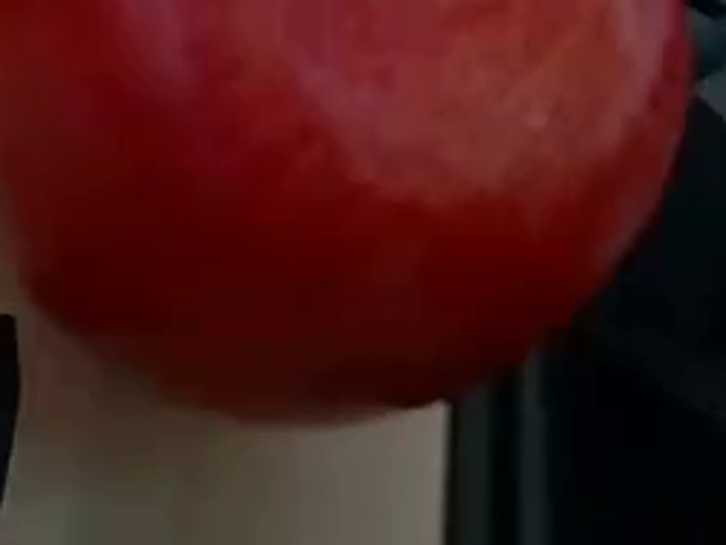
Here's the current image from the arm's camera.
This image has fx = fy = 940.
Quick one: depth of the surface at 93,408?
Estimated at 13.7 cm.

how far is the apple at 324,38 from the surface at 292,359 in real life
Around 3.0 cm, point to point.

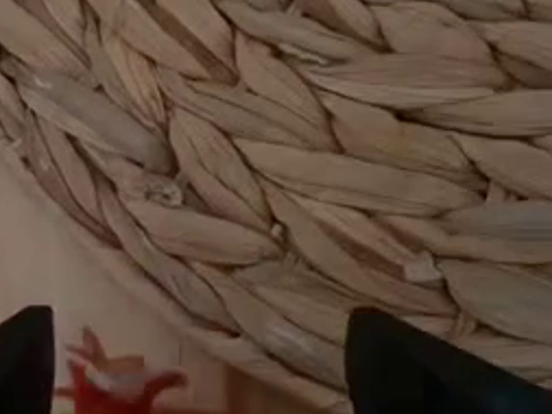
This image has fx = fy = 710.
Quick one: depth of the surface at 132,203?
Estimated at 16.3 cm.

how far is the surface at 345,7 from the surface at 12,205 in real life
Around 9.6 cm, point to point.

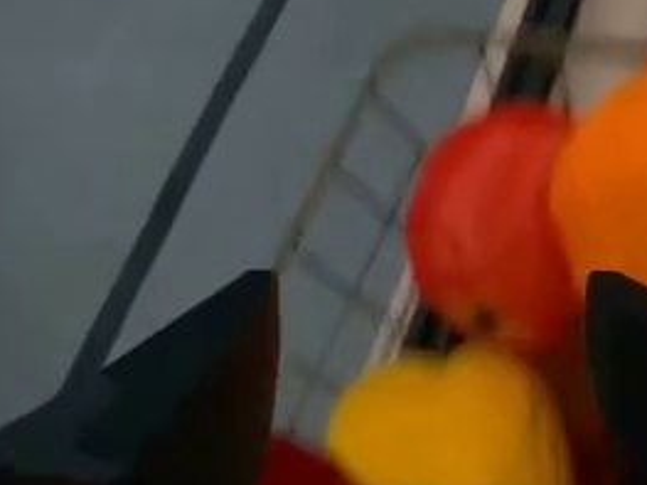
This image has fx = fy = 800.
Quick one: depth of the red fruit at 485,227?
Estimated at 21.4 cm.

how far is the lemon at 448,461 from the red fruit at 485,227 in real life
Around 6.1 cm, point to point.

